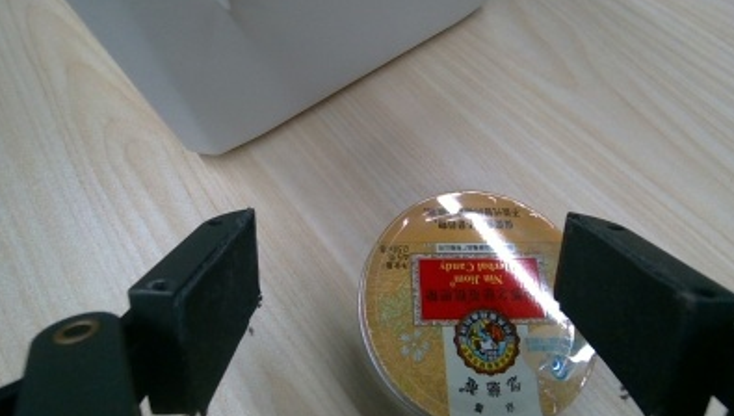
[request] Looking at this photo, what's the depth of the point at column 400, row 23? In millimetres, please.
[reply] approximately 162 millimeters
[request] What's the distance to the round gold tin at column 476, row 305 from the camera position? In millimetres, please.
[reply] approximately 116 millimeters
[request] farther from camera: the point at column 441, row 175 or the point at column 502, row 264?
[reply] the point at column 441, row 175
